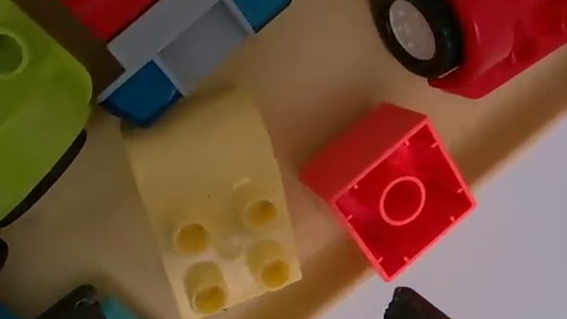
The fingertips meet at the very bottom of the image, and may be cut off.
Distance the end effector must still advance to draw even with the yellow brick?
About 24 millimeters
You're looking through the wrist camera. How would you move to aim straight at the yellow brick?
Left by 8 millimeters / up by 19 millimeters
